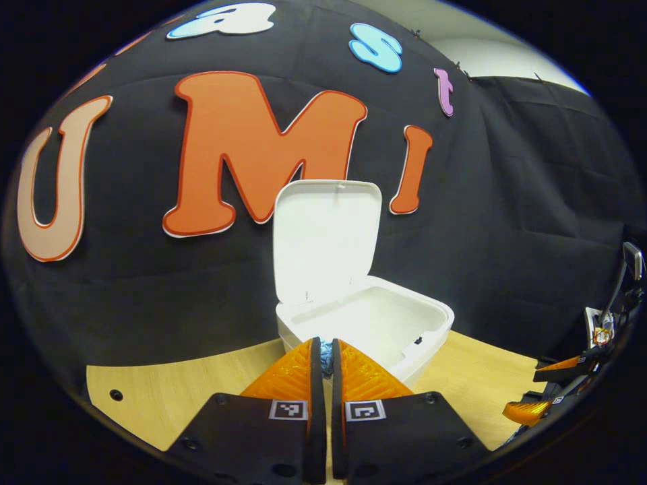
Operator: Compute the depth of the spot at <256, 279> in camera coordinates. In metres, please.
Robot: 0.474 metres or so.
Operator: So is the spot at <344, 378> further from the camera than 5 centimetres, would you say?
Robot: Yes.
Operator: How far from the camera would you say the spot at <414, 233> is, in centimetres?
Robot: 68.7 centimetres.
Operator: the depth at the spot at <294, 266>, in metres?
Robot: Roughly 0.326 metres from the viewpoint.
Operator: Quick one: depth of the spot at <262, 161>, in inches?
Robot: Roughly 13.9 inches from the viewpoint.
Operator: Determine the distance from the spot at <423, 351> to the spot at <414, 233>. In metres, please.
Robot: 0.549 metres
